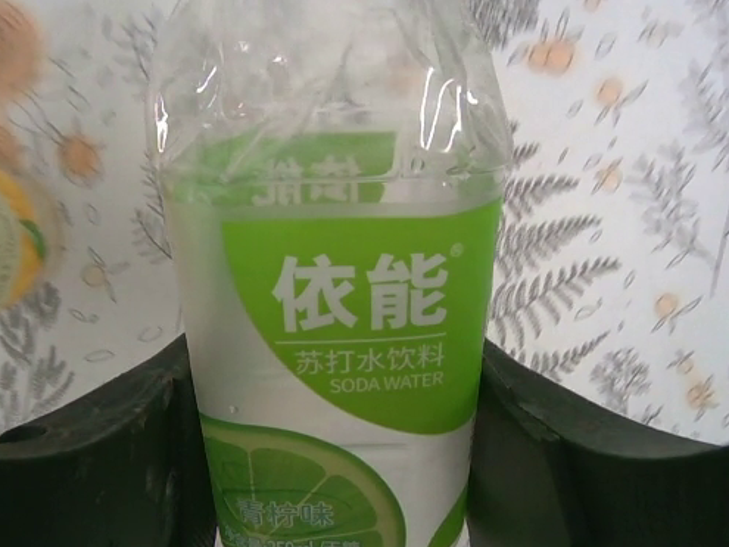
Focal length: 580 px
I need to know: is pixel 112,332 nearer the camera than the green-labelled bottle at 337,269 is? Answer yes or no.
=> no
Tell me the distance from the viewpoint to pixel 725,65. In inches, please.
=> 8.9 in
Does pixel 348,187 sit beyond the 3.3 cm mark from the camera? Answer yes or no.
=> yes
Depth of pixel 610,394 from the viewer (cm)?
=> 24.9 cm
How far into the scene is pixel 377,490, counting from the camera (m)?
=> 0.097 m
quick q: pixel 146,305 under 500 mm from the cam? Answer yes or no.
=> yes
